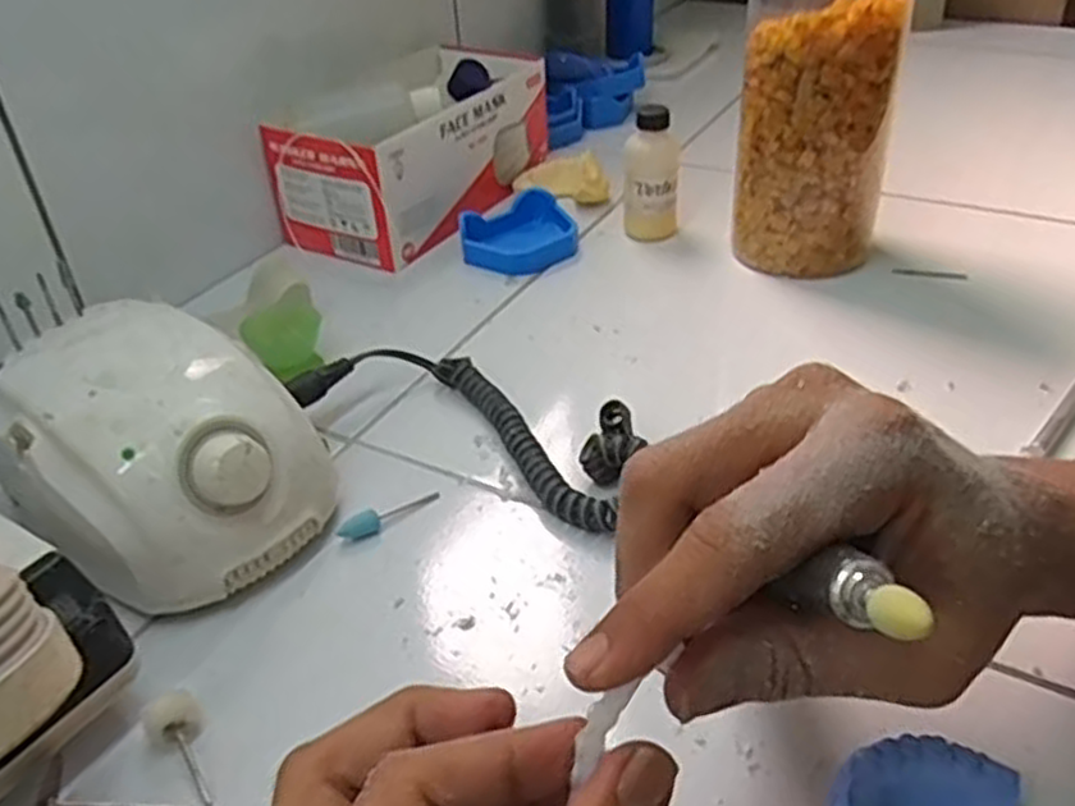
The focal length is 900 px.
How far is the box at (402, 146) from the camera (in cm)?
66.1
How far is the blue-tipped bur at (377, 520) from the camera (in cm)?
40.4
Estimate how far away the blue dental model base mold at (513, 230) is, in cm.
61.0
